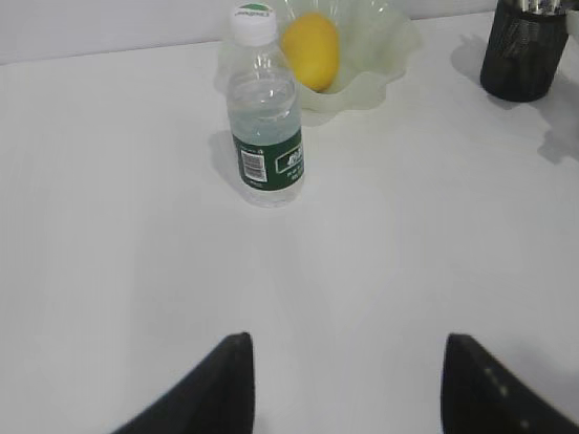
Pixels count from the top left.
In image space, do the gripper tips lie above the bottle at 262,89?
No.
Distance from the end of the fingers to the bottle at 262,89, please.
0.314m.
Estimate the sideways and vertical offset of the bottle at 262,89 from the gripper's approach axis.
0.060m to the left, then 0.037m up.
